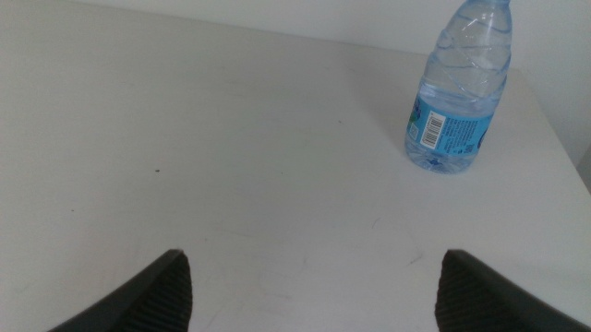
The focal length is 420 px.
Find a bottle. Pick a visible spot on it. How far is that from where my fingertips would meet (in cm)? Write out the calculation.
Where the fingertips would meet: at (318, 276), depth ~ 11.9 cm
Bottle: at (464, 77), depth ~ 32.0 cm
Ahead = object depth - fingertip depth = 32.0 - 11.9 = 20.1 cm
Right of the fingertips ~ 12.3 cm
Down from the fingertips ~ -9.9 cm
Straight-line distance = sqrt(ahead**2 + right**2 + down**2) = sqrt(20.1**2 + 12.3**2 + (-9.9)**2) = 25.6 cm
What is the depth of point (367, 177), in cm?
36.5
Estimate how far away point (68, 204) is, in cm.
31.1
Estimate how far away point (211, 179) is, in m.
0.345
